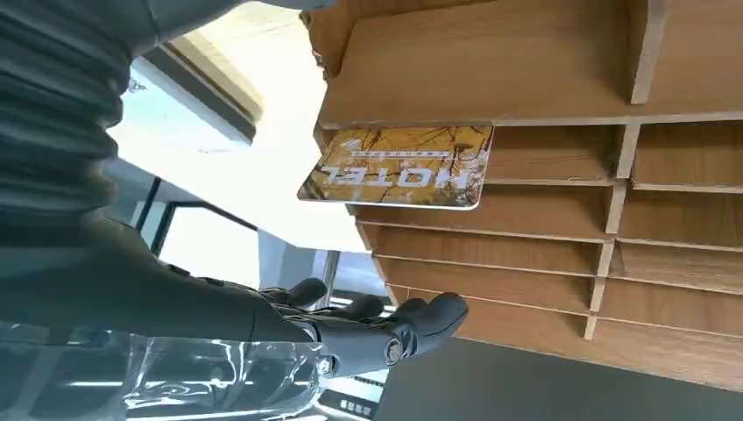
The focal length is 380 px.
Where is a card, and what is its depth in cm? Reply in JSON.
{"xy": [399, 167], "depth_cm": 11.3}
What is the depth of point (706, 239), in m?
0.124
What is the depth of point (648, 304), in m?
0.161
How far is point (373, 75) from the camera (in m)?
0.139
